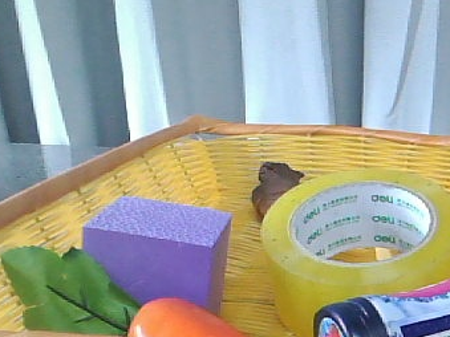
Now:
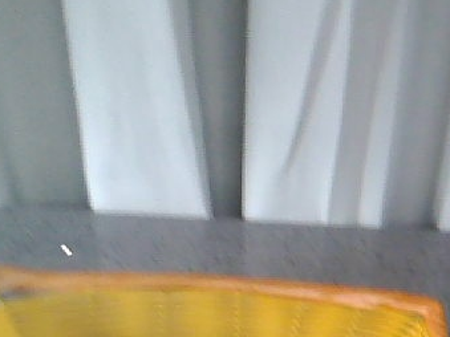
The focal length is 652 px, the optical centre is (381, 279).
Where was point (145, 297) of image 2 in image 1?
[297, 139]
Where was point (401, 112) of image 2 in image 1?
out of view
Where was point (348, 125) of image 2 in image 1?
[445, 66]
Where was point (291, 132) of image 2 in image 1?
[401, 76]
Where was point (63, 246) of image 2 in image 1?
hidden
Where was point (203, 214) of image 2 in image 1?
hidden
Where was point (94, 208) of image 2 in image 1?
hidden
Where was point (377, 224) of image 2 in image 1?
out of view
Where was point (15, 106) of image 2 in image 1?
[201, 75]
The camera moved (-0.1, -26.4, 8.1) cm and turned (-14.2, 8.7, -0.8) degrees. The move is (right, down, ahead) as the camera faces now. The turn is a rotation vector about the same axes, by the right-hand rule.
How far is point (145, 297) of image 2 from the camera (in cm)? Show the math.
Same point in image 1: (297, 139)
Lens distortion: small
Corrected for the turn = (297, 139) rotated by (14.2, -8.7, 0.8) degrees = (184, -54)
Disparity in y = -54 − 297 = -351 px
Pixels from centre = -54 − 279 = -333 px
Depth = (focal length × move down − pixels from centre × move ahead) / disparity = (652 × (-26.4) − (-333) × 8.1) / (-351) = (-17212.8 − (-2697.3)) / (-351) = -14515.5 / (-351) = 41.4 cm
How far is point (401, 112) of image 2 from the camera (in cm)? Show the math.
Same point in image 1: out of view, so can't triangulate
Depth by eye ≈ 55.8 cm
